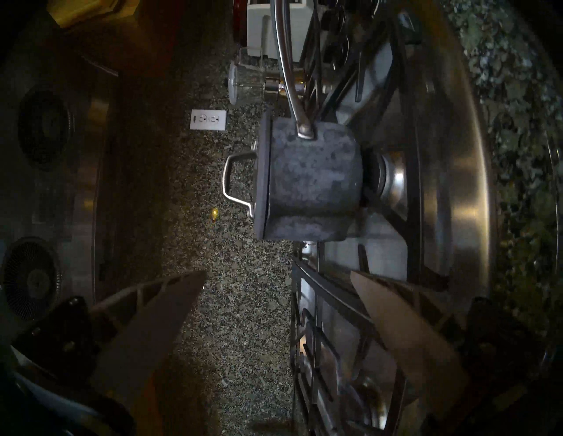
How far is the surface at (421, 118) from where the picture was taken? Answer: 14.4 cm
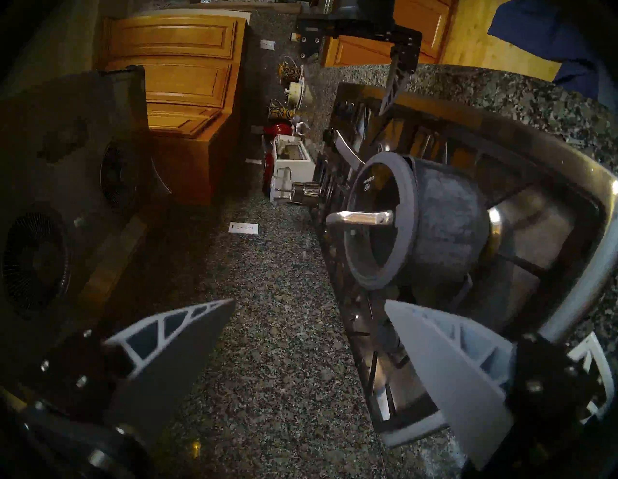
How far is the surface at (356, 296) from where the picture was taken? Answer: 52.1 cm
